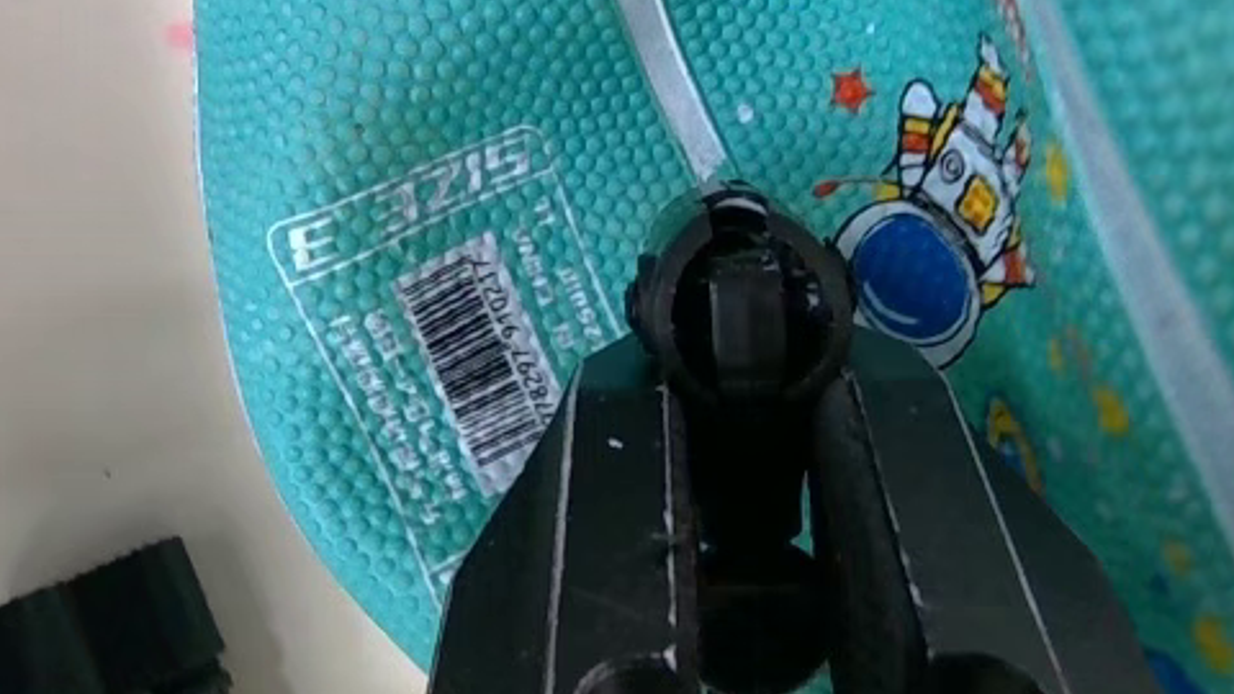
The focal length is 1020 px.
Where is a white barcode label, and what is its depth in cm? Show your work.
Location: (461, 299)
Opposite edges: (435, 387), (539, 343)
Size in the image = √((539 - 435)² + (387 - 343)²) = 113 px
Real size ≈ 1.3 cm
Distance from the camera = focal length · real size / size in the image = 1020 · 1.3 / 113 = 11.7 cm
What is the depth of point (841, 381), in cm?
8.3
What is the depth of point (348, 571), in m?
0.121
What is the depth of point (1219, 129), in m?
0.069
